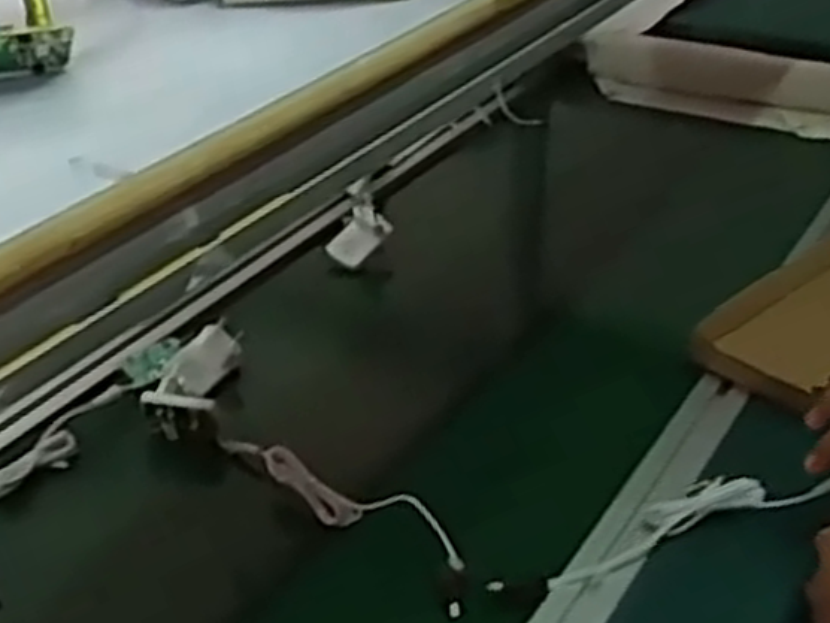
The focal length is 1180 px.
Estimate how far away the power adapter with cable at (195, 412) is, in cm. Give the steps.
Edge pixels: (168, 356), (462, 616)
Actual size: about 27.2 cm
Size in the image = sqrt((462 - 168)^2 + (616 - 356)^2) = 392 px
Distance = focal length * actual size / size in the image = 1180 * 27.2 / 392 = 81.9 cm
